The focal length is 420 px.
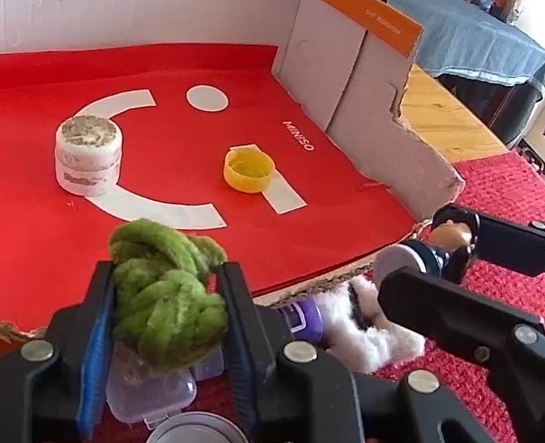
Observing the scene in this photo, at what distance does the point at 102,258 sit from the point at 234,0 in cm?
22.6

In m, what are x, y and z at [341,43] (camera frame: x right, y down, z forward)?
(0.058, -0.131, 0.293)

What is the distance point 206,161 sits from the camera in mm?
256

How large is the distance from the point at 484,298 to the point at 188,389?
10.8 centimetres

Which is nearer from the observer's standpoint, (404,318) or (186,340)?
(186,340)

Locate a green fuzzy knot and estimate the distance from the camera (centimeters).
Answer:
[167,302], 9.4 centimeters

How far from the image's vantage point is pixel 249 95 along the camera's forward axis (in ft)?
1.061

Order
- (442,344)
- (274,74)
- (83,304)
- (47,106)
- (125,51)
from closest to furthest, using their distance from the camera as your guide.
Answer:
(83,304) → (442,344) → (47,106) → (125,51) → (274,74)

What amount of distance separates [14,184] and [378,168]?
0.236 m

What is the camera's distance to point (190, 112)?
28.6cm

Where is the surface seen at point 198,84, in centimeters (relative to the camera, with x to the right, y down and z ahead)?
(-5.6, -10.8, 31.1)

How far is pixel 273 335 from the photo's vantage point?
0.092 metres

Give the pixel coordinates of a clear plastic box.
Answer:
(150, 394)

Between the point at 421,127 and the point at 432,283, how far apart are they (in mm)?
341

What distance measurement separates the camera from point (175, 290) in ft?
0.319

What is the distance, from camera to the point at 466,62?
3.484 ft

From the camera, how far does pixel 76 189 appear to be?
19.8 centimetres

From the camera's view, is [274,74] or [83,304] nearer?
[83,304]

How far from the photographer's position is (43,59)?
0.776 feet

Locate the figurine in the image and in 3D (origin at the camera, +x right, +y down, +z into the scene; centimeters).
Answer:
[449,238], at (6.6, 0.8, 14.5)
